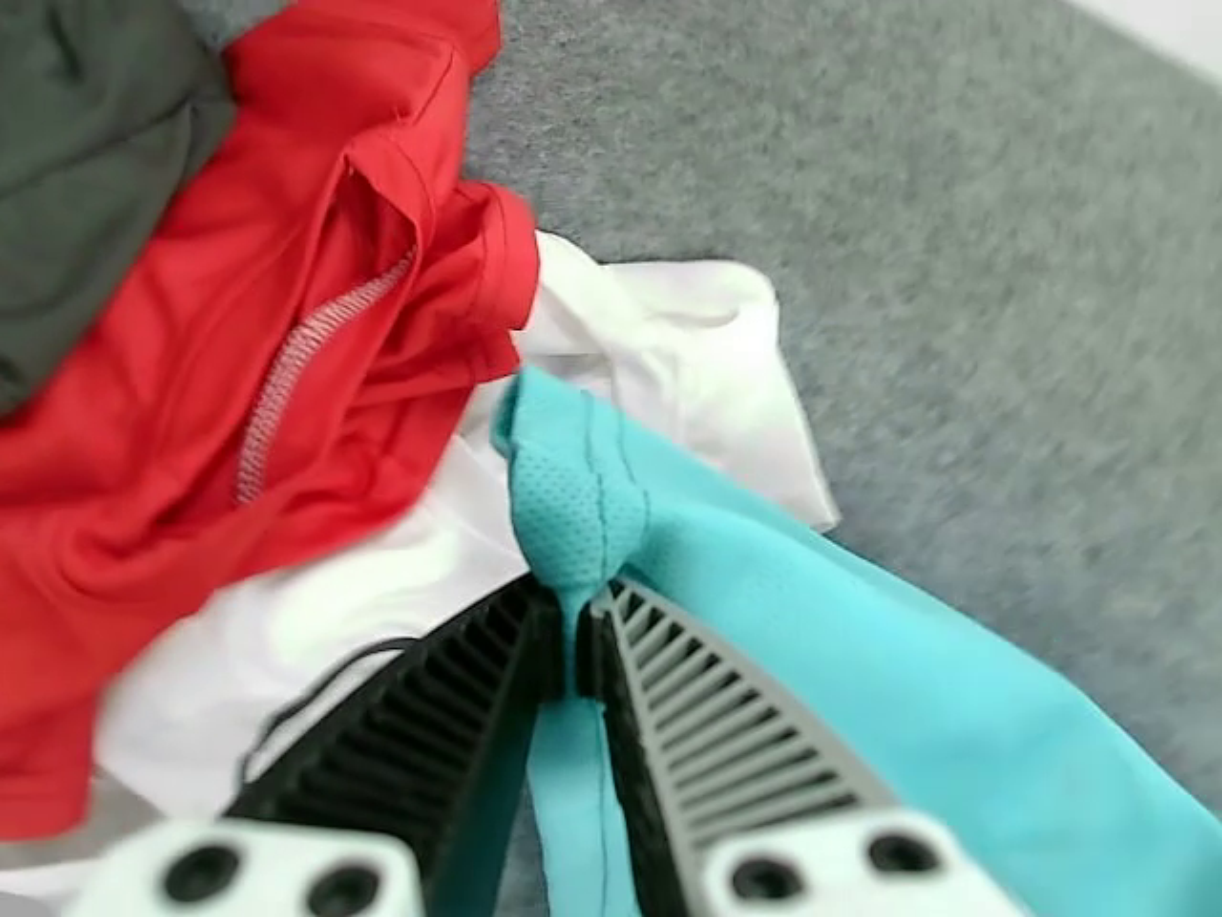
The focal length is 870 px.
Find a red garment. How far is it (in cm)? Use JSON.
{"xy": [264, 392], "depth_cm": 20.9}
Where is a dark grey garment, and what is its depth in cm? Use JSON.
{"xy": [117, 106], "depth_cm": 22.4}
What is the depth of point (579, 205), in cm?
28.9
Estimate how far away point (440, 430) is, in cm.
23.5
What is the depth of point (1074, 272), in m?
0.306
